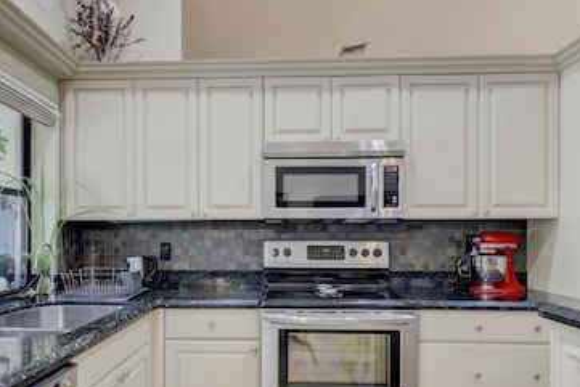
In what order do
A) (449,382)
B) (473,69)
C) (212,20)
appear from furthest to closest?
(212,20), (473,69), (449,382)

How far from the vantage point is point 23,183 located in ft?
8.19

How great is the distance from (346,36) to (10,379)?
3.06 meters

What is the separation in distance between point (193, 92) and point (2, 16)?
1.04 metres

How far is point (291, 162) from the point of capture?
2664 millimetres

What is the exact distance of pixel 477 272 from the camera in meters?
2.78

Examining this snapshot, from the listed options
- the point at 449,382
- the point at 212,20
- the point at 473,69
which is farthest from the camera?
the point at 212,20

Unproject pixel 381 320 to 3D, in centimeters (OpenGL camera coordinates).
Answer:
(44, -63, -232)

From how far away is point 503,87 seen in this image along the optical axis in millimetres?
2786

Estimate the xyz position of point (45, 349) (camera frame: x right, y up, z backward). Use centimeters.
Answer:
(-68, -44, -125)

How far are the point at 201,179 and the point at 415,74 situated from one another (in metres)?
1.33

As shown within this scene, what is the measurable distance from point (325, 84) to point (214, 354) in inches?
62.8

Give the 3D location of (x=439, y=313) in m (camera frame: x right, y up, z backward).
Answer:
(0.73, -0.61, -2.39)

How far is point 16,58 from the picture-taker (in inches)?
88.3

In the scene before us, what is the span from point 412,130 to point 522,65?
26.8 inches

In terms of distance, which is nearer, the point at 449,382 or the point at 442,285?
the point at 449,382

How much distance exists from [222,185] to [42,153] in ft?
3.34

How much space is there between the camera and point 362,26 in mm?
3447

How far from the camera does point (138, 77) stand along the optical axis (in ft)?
9.00

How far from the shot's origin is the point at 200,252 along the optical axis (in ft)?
9.70

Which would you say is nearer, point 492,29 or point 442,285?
point 442,285

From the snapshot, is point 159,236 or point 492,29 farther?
point 492,29

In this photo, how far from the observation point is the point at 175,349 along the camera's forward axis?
7.64 feet
